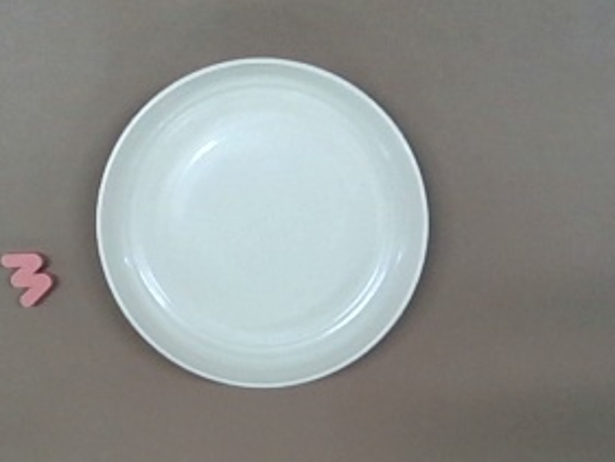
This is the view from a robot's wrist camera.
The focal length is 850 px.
The range from the camera to the spot at pixel (22, 101) is 0.519 m.
The camera is separated from the spot at pixel (316, 193) by 0.525 m.
The distance between the lens and the spot at pixel (149, 228) is 0.522 m.
The distance between the lens and the spot at pixel (476, 167) is 0.530 m.
The distance separating the spot at pixel (149, 228) and the spot at pixel (316, 193) is roughly 0.105 m.
The distance from the camera to the spot at pixel (414, 130) comes out to 0.527 m.
By my estimate, the spot at pixel (322, 305) is 0.534 m from the camera.
The range from the camera to the spot at pixel (211, 167) is 0.521 m.
